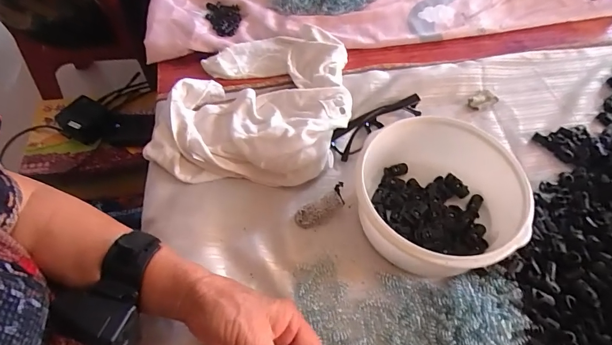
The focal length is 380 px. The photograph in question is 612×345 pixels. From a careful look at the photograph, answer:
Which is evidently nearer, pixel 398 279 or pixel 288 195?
pixel 398 279

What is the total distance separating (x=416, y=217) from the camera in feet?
1.297

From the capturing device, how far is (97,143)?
81.5 cm

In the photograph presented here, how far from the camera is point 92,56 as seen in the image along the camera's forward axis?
1.053 metres

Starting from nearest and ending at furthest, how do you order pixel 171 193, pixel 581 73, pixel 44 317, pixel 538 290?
pixel 44 317, pixel 538 290, pixel 171 193, pixel 581 73

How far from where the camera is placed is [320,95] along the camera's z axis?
474 millimetres

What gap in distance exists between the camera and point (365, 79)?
0.539 metres

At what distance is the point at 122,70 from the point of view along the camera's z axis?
115.0cm

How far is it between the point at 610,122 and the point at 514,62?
151 millimetres

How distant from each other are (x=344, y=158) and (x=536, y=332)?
0.850 ft

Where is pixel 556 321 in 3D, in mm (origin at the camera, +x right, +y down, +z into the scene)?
(227, 134, 345)

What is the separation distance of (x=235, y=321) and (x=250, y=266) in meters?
0.106

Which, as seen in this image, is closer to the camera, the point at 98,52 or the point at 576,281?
the point at 576,281

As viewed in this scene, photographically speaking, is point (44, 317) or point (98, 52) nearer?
point (44, 317)

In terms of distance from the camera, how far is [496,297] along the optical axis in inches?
14.11

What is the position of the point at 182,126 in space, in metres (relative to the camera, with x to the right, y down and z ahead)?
(-0.146, -0.054, 0.452)

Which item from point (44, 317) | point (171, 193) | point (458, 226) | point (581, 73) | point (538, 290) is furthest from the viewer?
point (581, 73)

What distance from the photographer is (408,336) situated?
0.348m

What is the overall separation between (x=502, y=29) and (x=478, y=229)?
0.408 metres

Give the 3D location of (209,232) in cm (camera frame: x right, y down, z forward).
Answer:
(-10.2, 6.4, 40.6)

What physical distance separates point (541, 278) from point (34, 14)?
91.9cm

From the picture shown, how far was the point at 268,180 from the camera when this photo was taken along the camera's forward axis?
442mm

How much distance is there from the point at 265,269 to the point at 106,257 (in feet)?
0.479
